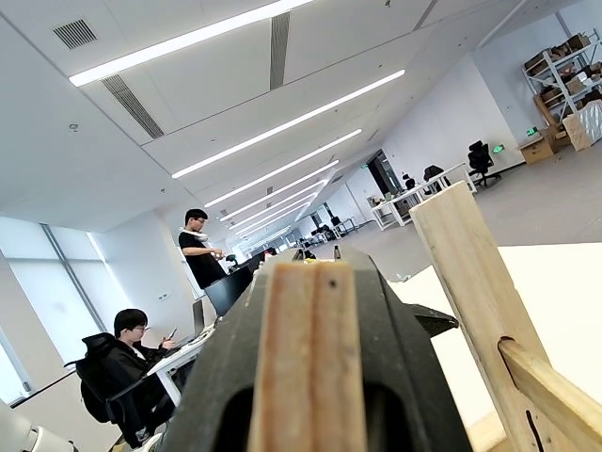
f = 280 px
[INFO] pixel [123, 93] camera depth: 2129 millimeters.
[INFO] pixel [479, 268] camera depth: 130 millimeters.
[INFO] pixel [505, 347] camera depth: 132 millimeters.
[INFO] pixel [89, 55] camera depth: 1692 millimeters.
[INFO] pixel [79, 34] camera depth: 1564 millimeters.
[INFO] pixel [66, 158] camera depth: 2454 millimeters.
